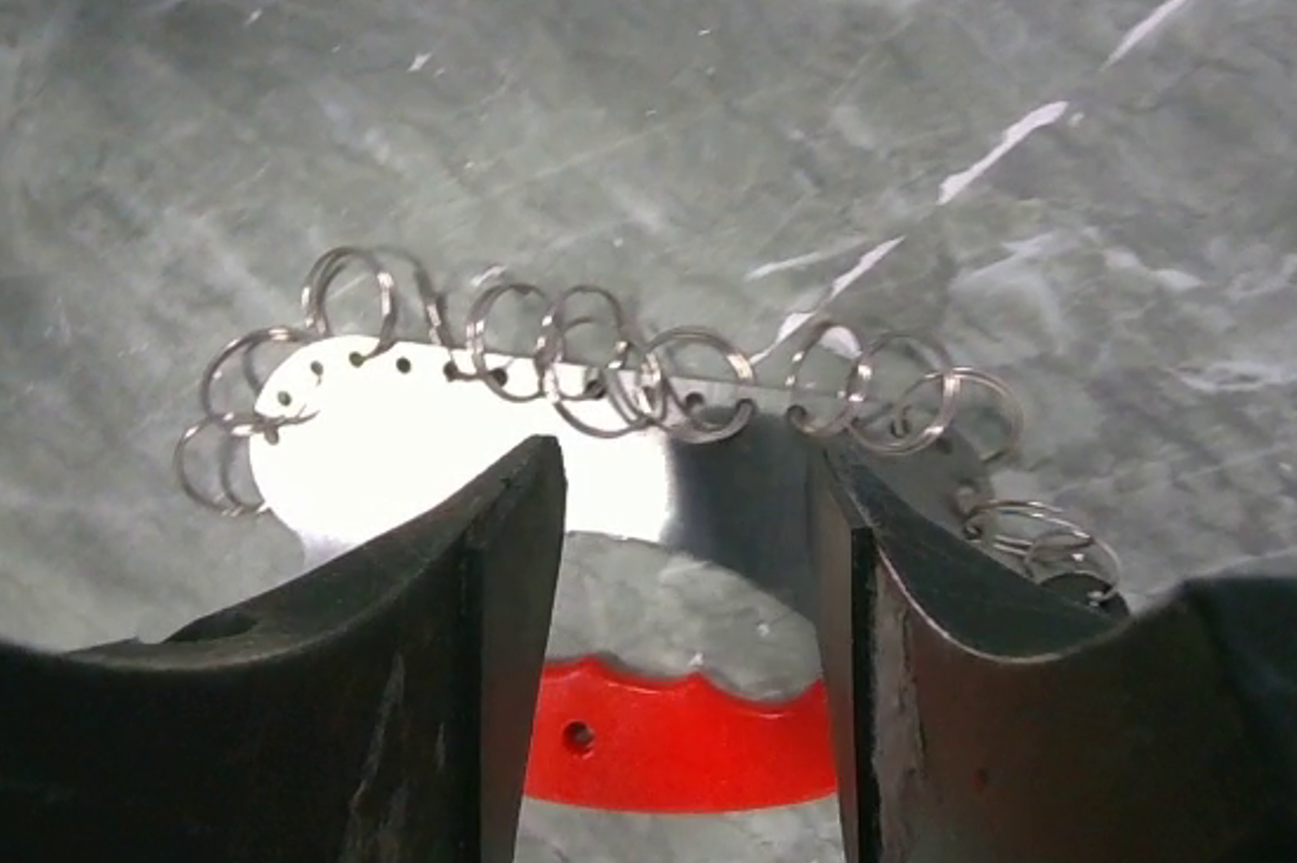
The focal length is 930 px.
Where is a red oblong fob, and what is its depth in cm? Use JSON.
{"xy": [626, 741], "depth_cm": 18.6}
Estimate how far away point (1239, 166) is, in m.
0.18
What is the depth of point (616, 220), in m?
0.19
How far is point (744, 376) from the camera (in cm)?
18.7
